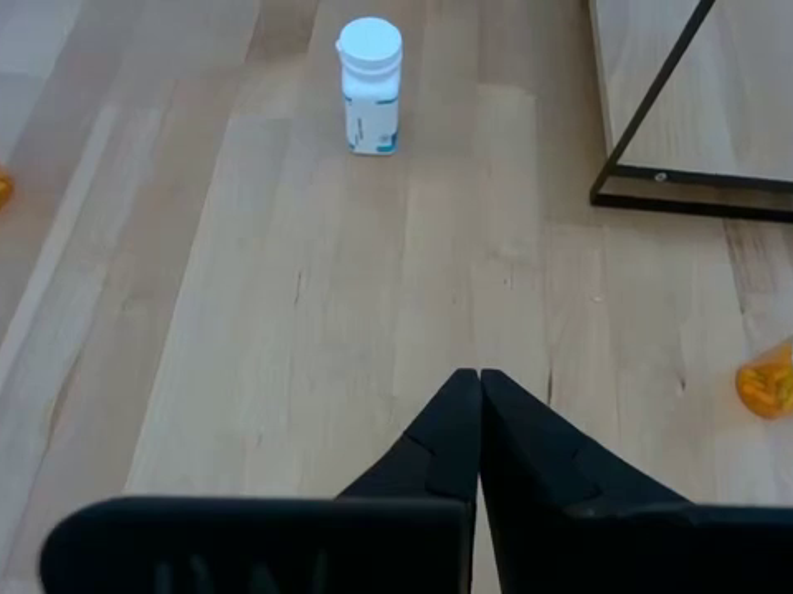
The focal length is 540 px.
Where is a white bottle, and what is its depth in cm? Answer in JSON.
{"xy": [370, 86], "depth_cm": 34.2}
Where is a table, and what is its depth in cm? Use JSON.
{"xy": [309, 330], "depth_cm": 33.9}
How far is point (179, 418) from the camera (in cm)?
31.0
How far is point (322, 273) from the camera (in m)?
0.356
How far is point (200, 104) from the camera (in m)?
0.405
